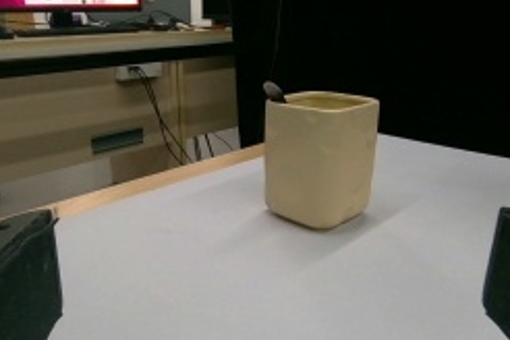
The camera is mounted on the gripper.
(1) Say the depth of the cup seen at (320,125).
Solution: Roughly 36.2 cm
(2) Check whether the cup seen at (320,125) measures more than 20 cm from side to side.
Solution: No
